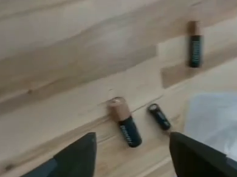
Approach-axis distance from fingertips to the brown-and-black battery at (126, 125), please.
6.9 centimeters ahead.

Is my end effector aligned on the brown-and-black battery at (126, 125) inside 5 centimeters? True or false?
true

